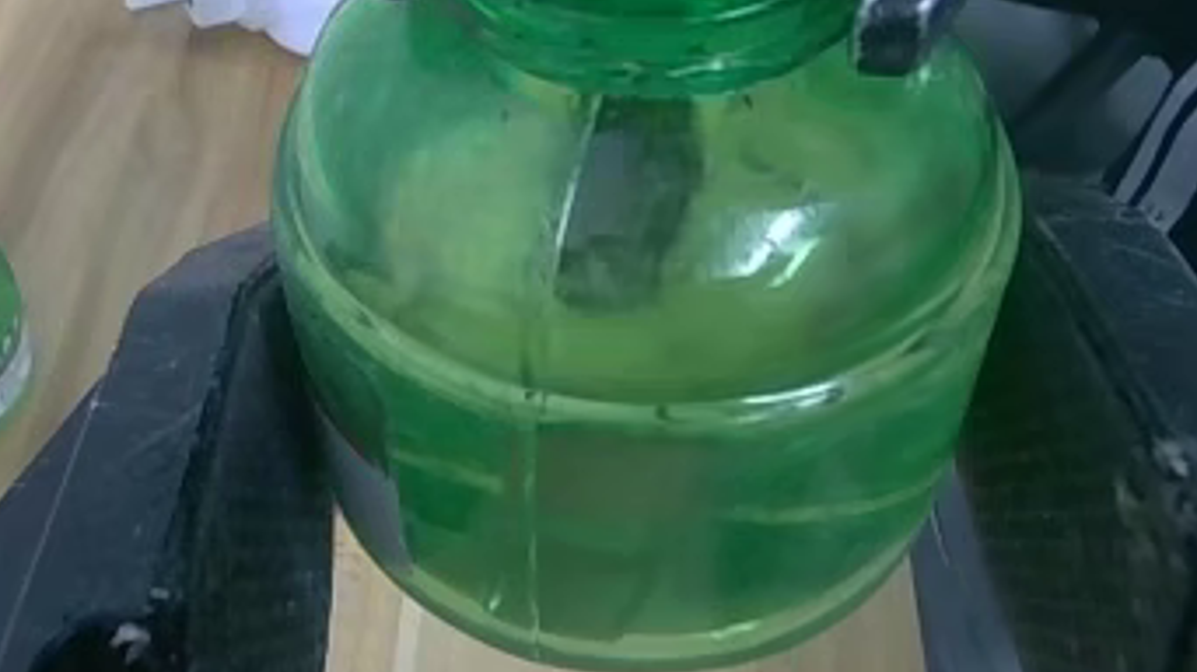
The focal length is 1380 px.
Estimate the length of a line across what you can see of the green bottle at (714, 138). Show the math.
Real size ≈ 3.8 cm
Edge pixels: (283, 251), (970, 71)
Size in the image = √((970 − 283)² + (251 − 71)²) = 710 px
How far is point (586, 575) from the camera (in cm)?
7.6
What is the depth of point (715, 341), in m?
0.067
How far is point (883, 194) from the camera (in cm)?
6.8
